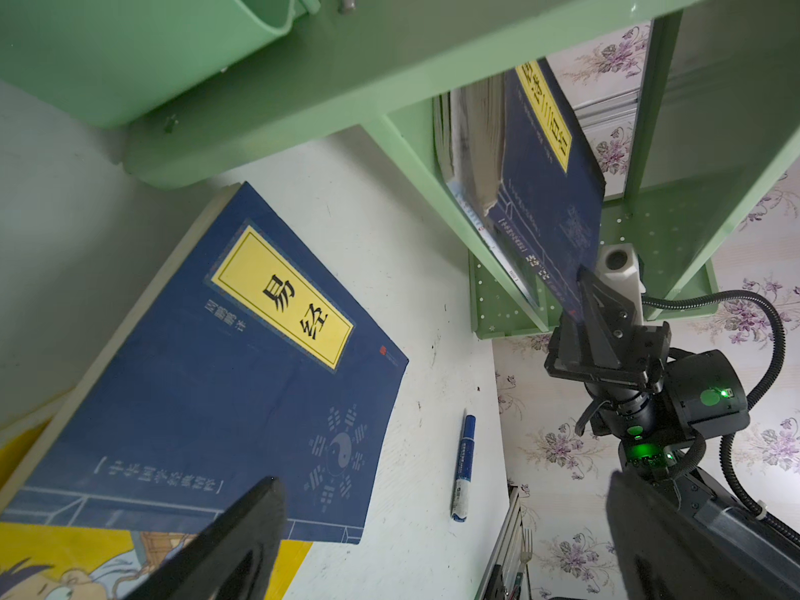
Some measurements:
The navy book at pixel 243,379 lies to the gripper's left.
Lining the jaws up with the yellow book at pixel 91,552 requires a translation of 5 inches to the left and 1 inch down.
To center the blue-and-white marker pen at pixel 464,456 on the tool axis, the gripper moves 1 inch to the right and 12 inches down.
